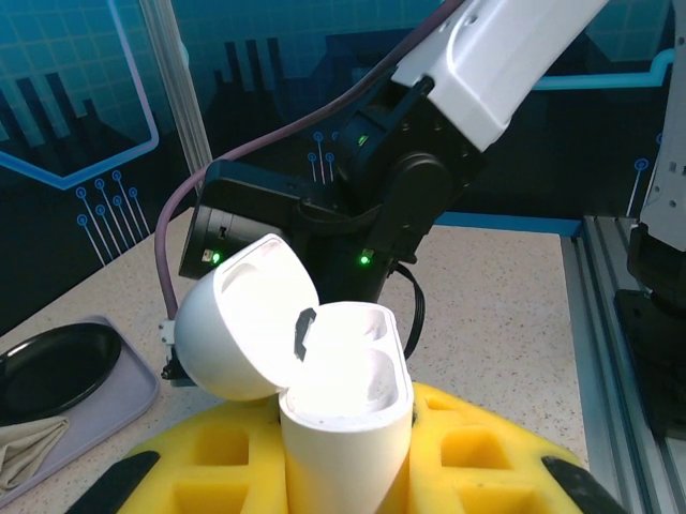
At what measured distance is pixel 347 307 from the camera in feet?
0.314

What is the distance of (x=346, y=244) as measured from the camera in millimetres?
241

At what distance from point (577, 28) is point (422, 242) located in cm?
45.5

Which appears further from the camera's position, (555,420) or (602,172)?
(602,172)

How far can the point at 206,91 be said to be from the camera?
803 mm

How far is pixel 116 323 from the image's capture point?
0.558 m

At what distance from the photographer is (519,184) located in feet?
2.254

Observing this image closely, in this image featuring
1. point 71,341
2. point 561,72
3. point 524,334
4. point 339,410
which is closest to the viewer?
point 339,410

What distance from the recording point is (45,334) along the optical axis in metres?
0.509

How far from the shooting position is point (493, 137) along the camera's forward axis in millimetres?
221

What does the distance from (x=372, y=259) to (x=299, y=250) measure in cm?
4.3

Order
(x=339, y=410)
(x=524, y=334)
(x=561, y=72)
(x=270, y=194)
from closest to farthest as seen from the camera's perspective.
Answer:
(x=339, y=410) < (x=270, y=194) < (x=524, y=334) < (x=561, y=72)

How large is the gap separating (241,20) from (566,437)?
757 mm

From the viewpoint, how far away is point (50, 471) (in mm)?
369

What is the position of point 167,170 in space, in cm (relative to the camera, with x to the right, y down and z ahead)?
(-34.4, -16.8, 81.6)

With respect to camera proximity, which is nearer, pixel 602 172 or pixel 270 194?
pixel 270 194

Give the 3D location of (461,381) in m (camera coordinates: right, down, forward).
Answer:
(0.118, 0.125, 0.416)

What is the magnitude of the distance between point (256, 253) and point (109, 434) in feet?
1.380

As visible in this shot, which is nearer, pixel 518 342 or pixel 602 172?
pixel 518 342

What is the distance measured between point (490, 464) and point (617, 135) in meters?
0.688

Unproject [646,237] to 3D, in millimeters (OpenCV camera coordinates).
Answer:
(260, -17, 353)

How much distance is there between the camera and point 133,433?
0.403 metres

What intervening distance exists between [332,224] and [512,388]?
283 mm
